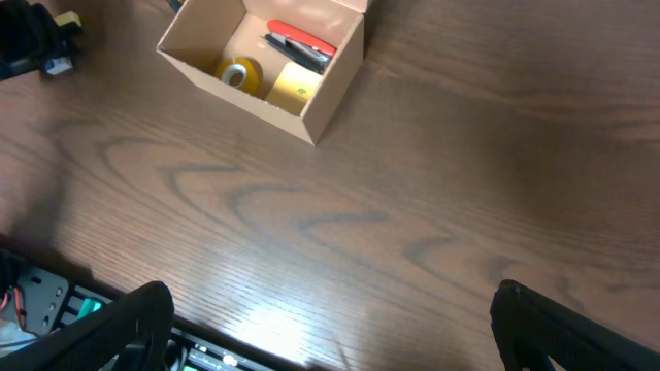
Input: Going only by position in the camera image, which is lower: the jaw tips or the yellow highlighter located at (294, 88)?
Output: The jaw tips are lower in the camera image.
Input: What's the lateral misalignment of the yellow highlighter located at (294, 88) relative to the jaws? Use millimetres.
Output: About 45 mm left, I think.
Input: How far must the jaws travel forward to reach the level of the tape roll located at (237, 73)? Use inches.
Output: Approx. 16.0 in.
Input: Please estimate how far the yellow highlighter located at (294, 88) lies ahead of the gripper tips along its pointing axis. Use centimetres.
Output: Close to 37.9 cm.
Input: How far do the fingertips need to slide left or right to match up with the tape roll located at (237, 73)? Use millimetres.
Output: About 125 mm left.
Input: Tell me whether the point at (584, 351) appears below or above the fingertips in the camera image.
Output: The point at (584, 351) appears below the fingertips in the camera image.
